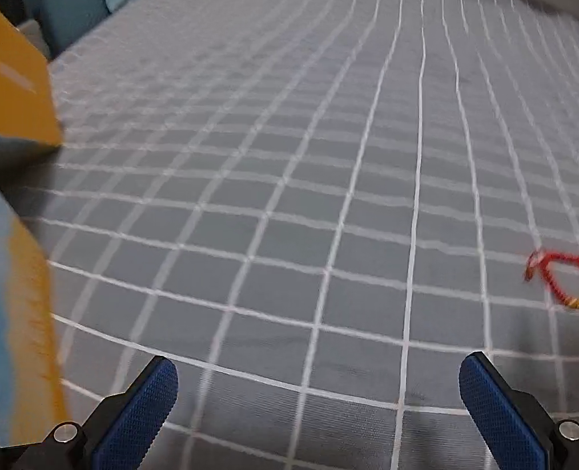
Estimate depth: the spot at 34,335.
The depth is 0.160 m.
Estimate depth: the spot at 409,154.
The depth is 0.292 m.
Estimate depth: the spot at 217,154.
The depth is 0.299 m.
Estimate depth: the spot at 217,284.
The depth is 0.208 m.
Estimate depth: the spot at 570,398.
The depth is 0.139 m.
